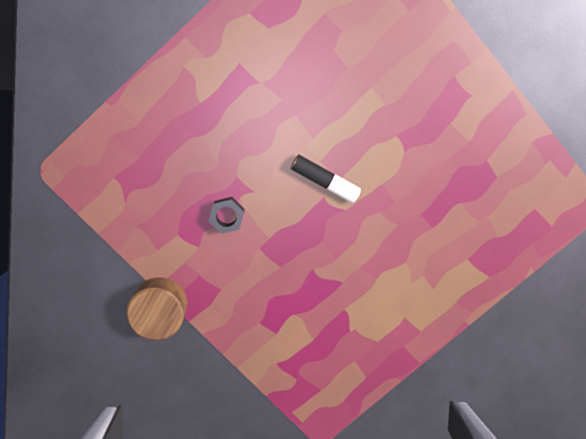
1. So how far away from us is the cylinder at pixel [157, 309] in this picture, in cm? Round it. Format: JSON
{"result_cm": 35}
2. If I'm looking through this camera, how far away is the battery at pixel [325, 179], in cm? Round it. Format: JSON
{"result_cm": 35}
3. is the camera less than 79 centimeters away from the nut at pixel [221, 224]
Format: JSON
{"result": true}
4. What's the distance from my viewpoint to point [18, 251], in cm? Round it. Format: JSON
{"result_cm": 36}
